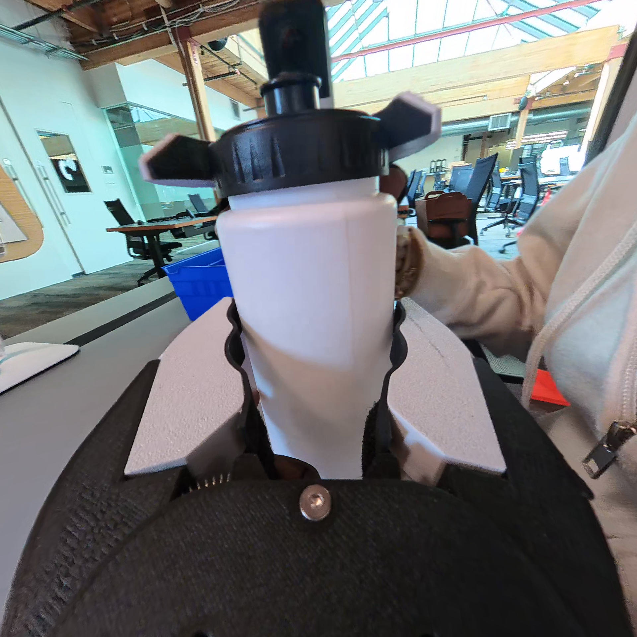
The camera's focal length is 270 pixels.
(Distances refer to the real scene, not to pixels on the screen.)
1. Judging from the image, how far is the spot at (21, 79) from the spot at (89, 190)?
about 1.4 metres
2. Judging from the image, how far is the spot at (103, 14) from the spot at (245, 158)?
about 6.3 metres
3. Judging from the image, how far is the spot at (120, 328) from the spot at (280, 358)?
about 0.5 metres
